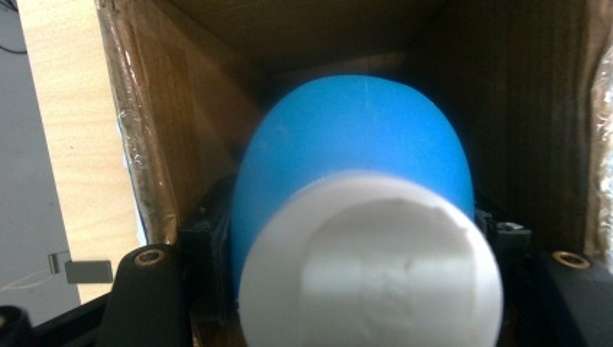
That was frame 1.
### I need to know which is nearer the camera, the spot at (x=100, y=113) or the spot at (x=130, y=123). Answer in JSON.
{"answer": "spot at (x=130, y=123)"}

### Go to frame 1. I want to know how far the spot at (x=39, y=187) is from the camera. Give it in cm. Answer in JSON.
{"answer_cm": 99.0}

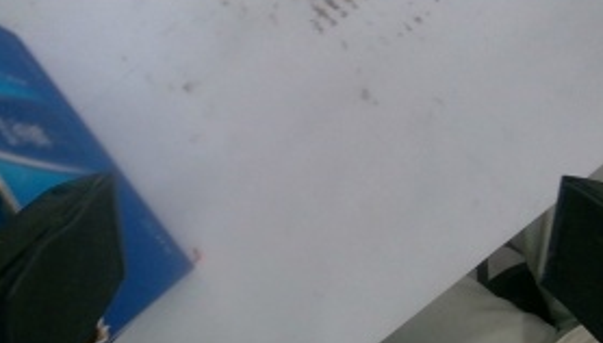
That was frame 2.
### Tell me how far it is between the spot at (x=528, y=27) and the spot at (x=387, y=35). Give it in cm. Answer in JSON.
{"answer_cm": 11.4}

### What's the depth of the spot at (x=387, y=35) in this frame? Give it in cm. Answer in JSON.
{"answer_cm": 38.1}

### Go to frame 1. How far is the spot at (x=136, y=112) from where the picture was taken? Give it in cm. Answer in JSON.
{"answer_cm": 6.3}

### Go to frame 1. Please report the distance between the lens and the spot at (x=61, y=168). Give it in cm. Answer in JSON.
{"answer_cm": 27.5}

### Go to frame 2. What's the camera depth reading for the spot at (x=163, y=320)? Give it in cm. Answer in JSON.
{"answer_cm": 37.8}

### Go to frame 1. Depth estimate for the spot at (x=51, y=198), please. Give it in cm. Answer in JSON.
{"answer_cm": 99.0}

